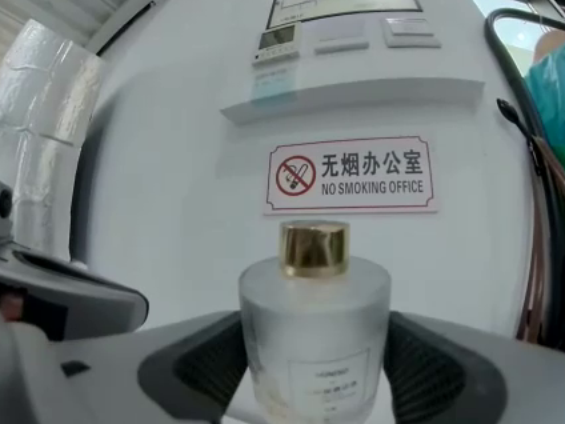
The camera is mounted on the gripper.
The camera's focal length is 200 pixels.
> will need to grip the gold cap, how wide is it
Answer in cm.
I'd put it at 2.6 centimeters.
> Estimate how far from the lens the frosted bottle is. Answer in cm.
That's 5.5 centimeters.
